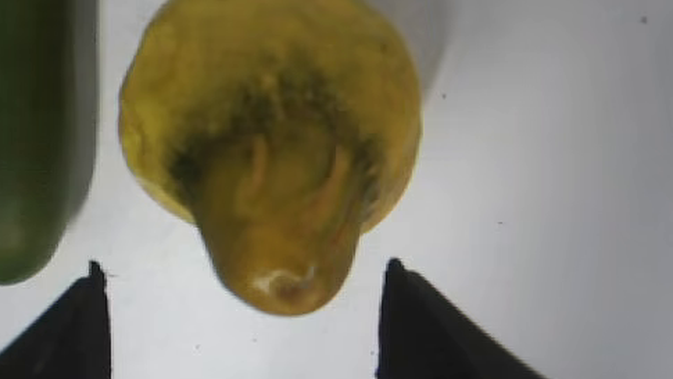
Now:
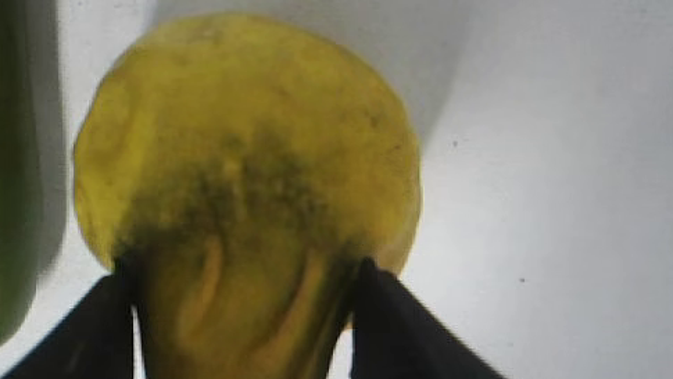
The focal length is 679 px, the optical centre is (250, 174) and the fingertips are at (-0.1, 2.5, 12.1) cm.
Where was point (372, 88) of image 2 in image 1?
[380, 24]
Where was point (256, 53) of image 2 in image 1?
out of view
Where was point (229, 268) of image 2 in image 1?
[274, 156]
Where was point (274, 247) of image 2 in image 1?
[309, 140]
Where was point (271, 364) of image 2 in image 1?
[314, 223]
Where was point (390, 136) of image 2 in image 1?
[397, 61]
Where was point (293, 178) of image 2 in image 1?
[321, 88]
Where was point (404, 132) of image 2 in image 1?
[405, 64]
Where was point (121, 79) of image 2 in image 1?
[168, 19]
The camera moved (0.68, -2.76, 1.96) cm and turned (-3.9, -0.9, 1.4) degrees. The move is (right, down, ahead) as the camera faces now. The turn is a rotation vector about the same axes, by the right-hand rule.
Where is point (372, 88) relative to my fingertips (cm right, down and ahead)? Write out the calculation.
Match in image 1: (380, 24)
Lens distortion: small
With the camera's turn undone = (380, 24) rotated by (3.9, 0.9, -1.4) degrees = (389, -29)
Parallax in y = -29 - 88 = -117 px
Pixels from centre = -29 - 174 = -203 px
Depth = (focal length * move down - pixels from centre * move ahead) / parallax = (679 * (-2.76) - (-203) * 1.96) / (-117) = (-1874.04 - (-397.88)) / (-117) = -1476.16 / (-117) = 12.6 cm
Right of the camera = (x - centre x) * depth / focal length = (372 - 250) * 12.6 / 679 = 2.3 cm
Down from the camera = (y - centre y) * depth / focal length = (88 - 174) * 12.6 / 679 = -1.6 cm
Offset = (right, down, depth) - fingertips = (2.3, -1.6, 12.6) - (-0.1, 2.5, 12.1) = (2.4, -4.1, 0.5) cm
Would the fingertips close on that exact spot? no
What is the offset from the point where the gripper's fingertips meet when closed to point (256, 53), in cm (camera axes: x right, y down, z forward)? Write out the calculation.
Match in image 1: out of view, so can't triangulate
Depth ~ 12.1 cm
Right of the camera = (x - centre x) * depth / focal length = (256 - 250) * 12.1 / 679 = 0.1 cm
Down from the camera = (y - centre y) * depth / focal length = (53 - 174) * 12.1 / 679 = -2.2 cm
Offset = (right, down, depth) - fingertips = (0.1, -2.2, 12.1) - (-0.1, 2.5, 12.1) = (0.2, -4.7, 0.0) cm
Would the fingertips close on that exact spot? no
